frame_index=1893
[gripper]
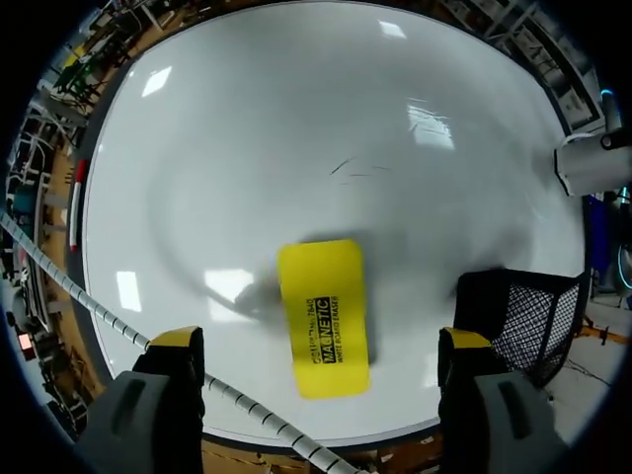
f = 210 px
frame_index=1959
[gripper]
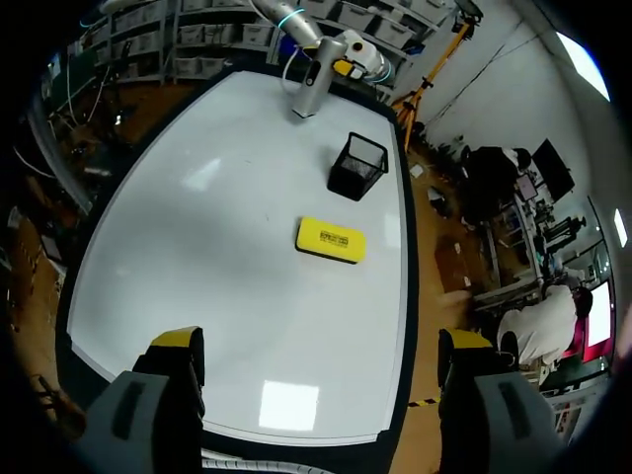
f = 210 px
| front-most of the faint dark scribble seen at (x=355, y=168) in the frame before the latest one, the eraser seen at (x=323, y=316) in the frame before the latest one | The eraser. |
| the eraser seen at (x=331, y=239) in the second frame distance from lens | 13 inches. |
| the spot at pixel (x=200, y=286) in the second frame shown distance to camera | 10 inches. |
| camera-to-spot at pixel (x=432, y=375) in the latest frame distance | 44 inches. |
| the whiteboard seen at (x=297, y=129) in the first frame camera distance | 6 inches. |
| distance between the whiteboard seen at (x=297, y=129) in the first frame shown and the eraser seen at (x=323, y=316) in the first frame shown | 5 inches. |
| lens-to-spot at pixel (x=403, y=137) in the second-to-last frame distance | 6 inches. |
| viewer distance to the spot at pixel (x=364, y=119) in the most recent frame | 22 inches. |
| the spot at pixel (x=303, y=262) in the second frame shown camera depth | 13 inches. |
